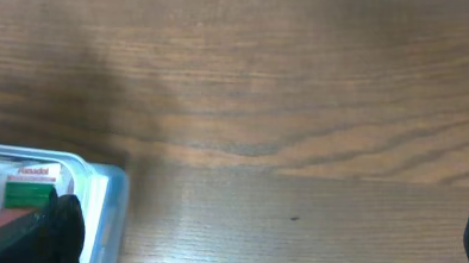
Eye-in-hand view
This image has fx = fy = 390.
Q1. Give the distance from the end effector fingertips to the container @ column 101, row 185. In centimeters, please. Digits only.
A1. 26

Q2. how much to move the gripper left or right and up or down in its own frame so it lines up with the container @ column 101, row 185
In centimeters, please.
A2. left 14, down 13

